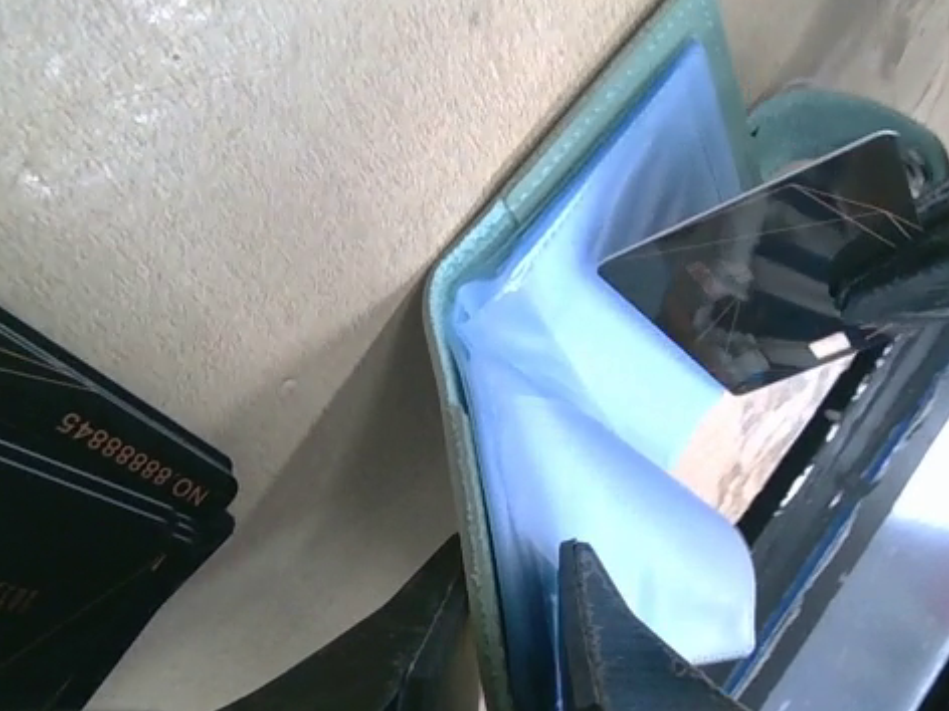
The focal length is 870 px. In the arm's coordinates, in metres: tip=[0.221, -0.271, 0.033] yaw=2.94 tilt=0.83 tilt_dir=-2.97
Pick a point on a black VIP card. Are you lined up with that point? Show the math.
Black VIP card: at (722, 280)
Where the gripper would land if lowered vertically: (420, 484)
Offset right in the image ≈ 0.062 m
Offset up in the image ≈ 0.030 m
Image right, in the arm's axes = (cos(yaw), sin(yaw)) = (cos(2.94), sin(2.94)) = (-0.980, 0.200)
Image up, in the arm's axes = (-sin(yaw), cos(yaw)) = (-0.200, -0.980)
Move = offset right * image right + offset up * image up = 0.062 * (-0.980, 0.200) + 0.030 * (-0.200, -0.980) = (-0.067, -0.017) m
Target = tip + move = (0.221, -0.271) + (-0.067, -0.017) = (0.154, -0.288) m
Length of the move = sqrt((-0.067)^2 + (-0.017)^2) = 0.069 m
Lined up (within 0.02 m)? 0.069 >= 0.02, so no
